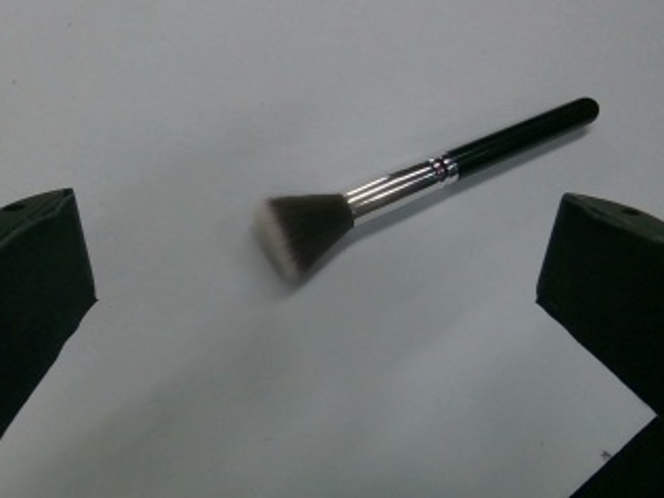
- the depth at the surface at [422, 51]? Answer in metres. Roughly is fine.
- 0.21 m
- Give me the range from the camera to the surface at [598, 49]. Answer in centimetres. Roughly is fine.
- 22 cm
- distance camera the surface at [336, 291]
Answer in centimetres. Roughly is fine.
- 16 cm
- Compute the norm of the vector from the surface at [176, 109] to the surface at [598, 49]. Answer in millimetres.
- 196 mm
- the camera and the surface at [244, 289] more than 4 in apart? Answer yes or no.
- yes
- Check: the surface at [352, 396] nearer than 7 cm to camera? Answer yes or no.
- no
